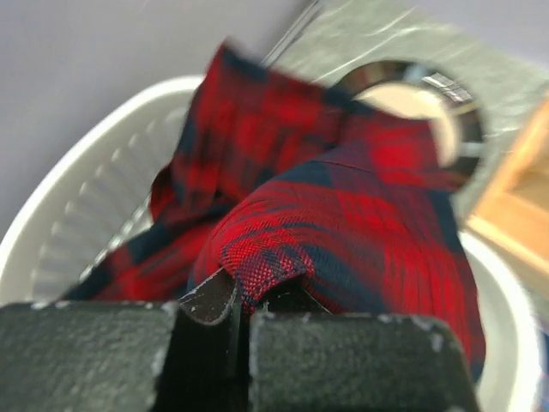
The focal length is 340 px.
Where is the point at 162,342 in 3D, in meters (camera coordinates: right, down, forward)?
(-0.011, 0.013, 0.033)

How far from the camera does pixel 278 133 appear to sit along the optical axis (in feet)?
0.88

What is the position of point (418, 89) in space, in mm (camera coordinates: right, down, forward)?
(210, -172, 484)

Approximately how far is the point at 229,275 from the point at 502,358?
259mm

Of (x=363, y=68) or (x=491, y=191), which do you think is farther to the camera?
(x=363, y=68)

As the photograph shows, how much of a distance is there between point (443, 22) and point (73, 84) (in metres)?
0.55

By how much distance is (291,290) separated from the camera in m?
0.09

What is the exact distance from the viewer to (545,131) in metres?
0.42

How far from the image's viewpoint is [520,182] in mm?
431

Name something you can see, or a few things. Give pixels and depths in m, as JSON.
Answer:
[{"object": "skirt", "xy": [256, 261], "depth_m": 0.096}]

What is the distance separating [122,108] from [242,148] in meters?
0.12

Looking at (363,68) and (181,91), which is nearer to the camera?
(181,91)

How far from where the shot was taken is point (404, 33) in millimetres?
537

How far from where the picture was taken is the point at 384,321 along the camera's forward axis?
33 millimetres

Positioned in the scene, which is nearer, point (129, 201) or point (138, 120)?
point (138, 120)

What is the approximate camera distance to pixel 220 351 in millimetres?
49

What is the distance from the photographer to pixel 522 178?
417mm

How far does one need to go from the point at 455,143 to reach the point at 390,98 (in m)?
0.11
